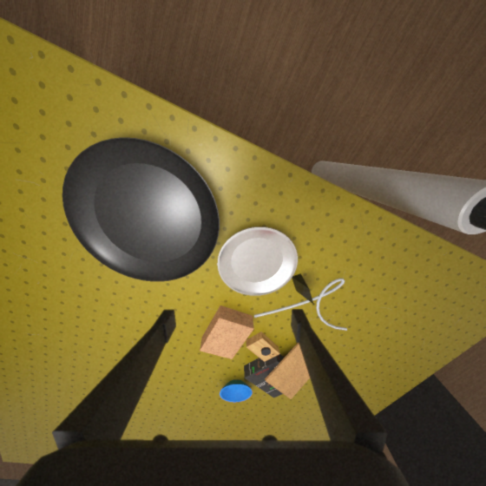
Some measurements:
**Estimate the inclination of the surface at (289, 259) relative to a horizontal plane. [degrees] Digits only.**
24

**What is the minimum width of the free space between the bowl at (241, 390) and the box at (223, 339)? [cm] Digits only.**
12.8

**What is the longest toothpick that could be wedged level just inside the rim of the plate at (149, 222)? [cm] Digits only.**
23.0

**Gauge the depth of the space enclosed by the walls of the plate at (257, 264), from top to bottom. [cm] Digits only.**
1.1

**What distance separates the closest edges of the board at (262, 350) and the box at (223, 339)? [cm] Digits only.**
2.4

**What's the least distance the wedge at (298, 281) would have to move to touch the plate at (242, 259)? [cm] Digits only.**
1.1

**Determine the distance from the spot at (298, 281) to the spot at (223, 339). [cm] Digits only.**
20.3

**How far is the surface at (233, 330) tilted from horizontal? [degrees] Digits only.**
0

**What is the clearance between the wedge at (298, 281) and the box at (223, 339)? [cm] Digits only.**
11.3

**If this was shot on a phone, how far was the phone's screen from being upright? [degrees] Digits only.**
64

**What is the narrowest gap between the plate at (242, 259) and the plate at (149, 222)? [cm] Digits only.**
1.4

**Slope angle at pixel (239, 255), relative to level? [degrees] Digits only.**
0

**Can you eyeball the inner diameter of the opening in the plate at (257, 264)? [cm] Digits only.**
14.3

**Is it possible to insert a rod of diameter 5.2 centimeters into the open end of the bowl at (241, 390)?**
Yes

